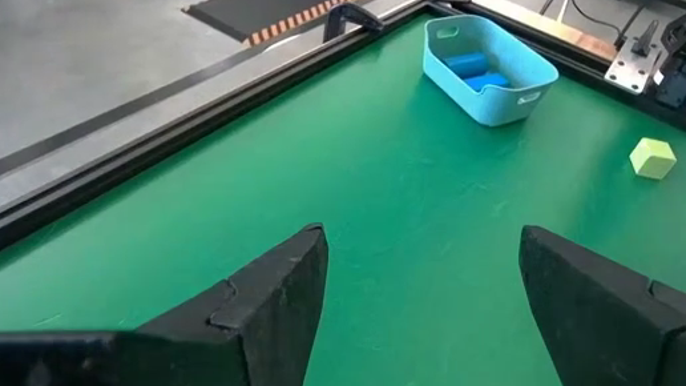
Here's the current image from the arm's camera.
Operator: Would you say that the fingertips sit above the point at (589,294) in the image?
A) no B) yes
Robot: B
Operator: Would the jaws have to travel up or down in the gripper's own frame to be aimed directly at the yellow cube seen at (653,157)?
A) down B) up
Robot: A
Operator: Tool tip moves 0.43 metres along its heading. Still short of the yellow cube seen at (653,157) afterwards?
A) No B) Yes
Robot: A
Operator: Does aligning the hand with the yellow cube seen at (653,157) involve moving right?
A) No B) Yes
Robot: B
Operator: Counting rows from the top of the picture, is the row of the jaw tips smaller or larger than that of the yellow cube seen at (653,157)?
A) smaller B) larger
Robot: B
